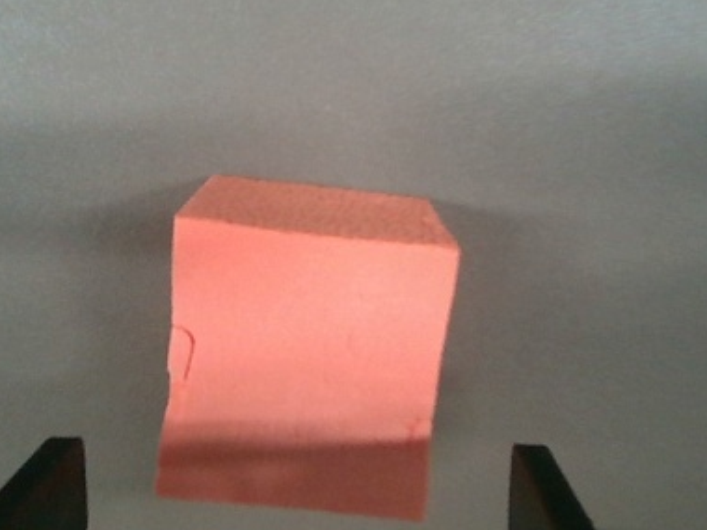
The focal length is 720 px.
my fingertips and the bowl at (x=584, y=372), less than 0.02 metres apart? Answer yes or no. not in frame
